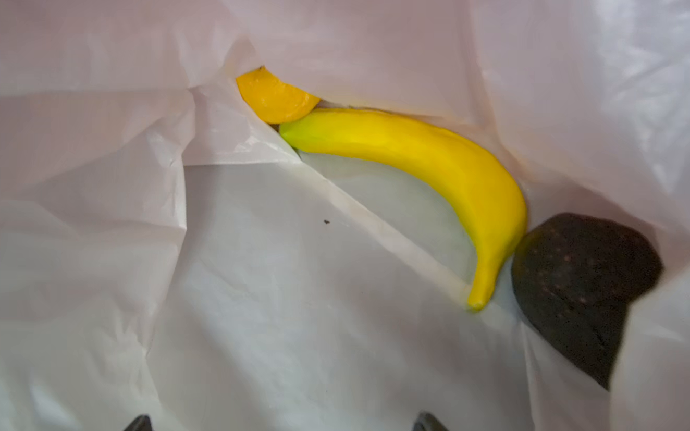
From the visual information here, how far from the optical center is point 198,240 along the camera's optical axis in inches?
8.70

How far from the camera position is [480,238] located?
208 millimetres

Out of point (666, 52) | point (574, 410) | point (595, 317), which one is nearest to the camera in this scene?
point (666, 52)

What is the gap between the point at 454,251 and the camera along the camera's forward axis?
226mm

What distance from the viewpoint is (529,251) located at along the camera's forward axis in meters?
0.200

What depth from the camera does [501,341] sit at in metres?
0.212

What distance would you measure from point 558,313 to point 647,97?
0.389 feet

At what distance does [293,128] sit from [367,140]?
0.163 feet

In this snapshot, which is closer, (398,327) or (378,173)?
(398,327)

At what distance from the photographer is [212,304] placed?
209mm

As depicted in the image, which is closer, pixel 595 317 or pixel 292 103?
pixel 595 317

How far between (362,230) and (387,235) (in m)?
0.016

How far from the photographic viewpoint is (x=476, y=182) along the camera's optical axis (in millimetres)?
212

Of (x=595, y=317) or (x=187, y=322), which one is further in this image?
(x=187, y=322)

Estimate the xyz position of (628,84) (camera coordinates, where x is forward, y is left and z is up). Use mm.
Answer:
(94, -61, 27)

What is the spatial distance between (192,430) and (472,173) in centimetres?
21.1

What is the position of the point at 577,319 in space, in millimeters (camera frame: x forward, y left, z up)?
(180, -102, -45)

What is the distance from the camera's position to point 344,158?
242 millimetres

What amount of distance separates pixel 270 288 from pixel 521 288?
136mm

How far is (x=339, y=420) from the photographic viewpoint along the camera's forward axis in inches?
7.67

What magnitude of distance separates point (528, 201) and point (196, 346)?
0.216 m

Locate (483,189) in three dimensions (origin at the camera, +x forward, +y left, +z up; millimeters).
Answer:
(211, -72, 12)

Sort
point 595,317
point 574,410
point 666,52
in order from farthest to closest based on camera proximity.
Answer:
1. point 574,410
2. point 595,317
3. point 666,52
